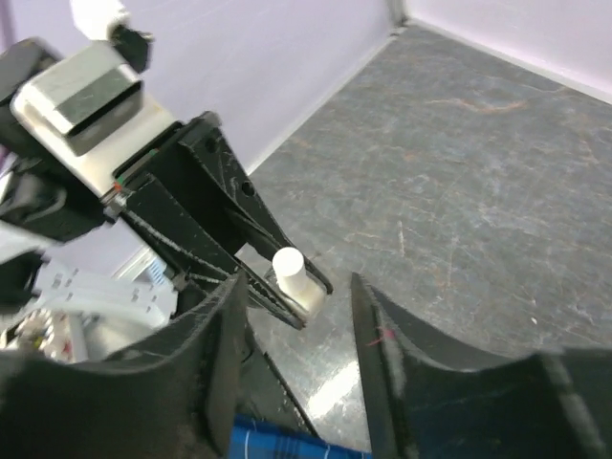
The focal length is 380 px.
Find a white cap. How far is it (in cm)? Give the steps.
Location: (288, 262)
Edges: (276, 274), (304, 268)
Apparent size = √((304 − 276)² + (274 − 268)²) = 29 px
Actual size ≈ 1.4 cm
Depth = focal length × actual size ÷ apparent size = 380 × 1.4 ÷ 29 = 18.3 cm
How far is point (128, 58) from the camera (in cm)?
16.7
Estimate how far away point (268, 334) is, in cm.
68.3
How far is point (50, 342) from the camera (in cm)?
81.5
